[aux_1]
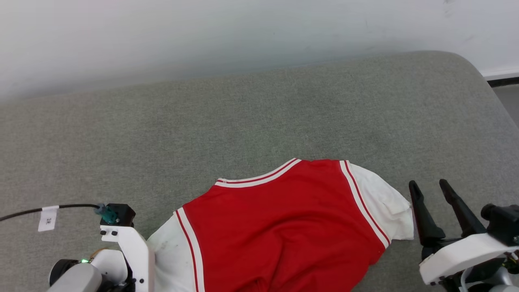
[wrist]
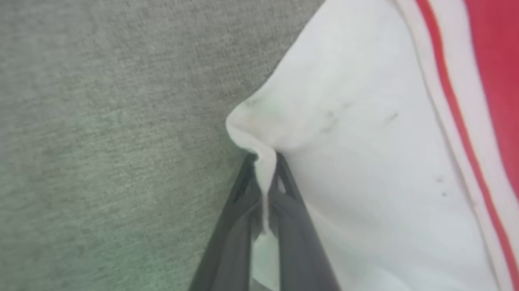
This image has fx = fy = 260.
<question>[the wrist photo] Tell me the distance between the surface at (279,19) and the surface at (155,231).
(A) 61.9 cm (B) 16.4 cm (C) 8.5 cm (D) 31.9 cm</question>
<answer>C</answer>
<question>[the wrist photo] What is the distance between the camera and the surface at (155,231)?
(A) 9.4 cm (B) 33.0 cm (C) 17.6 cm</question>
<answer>A</answer>
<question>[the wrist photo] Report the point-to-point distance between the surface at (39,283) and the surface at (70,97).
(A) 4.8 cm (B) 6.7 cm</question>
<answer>B</answer>
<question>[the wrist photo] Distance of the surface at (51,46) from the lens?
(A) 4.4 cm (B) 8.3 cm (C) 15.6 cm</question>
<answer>B</answer>
